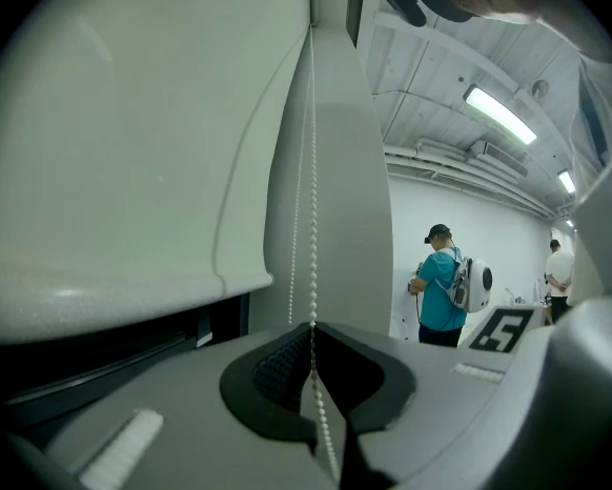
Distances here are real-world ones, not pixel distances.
The estimated distance from the point at <383, 338> to the point at <412, 334> is 7.2 feet.
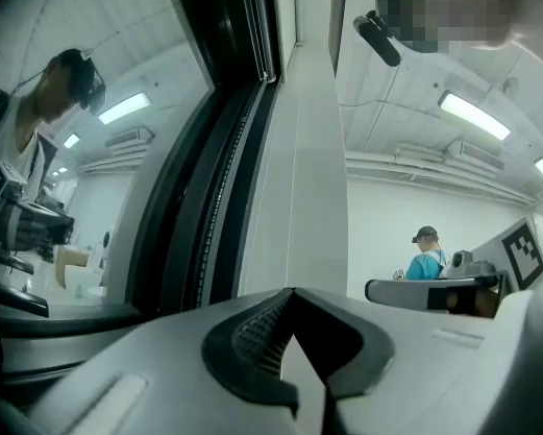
The estimated distance from the point at <405, 257> to the point at <275, 183> is 6.9 feet.
